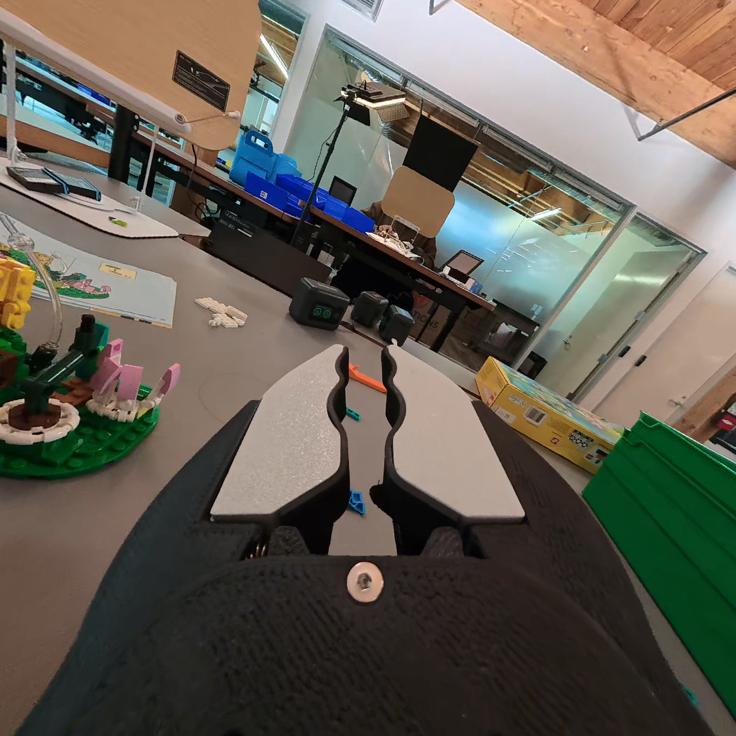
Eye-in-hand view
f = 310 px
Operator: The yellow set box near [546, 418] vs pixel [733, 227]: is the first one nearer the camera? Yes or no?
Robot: Yes
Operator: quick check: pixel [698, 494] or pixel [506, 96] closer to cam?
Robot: Pixel [698, 494]
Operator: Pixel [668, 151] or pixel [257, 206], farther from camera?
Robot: Pixel [668, 151]
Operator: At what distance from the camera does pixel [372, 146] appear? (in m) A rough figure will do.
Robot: About 3.5m
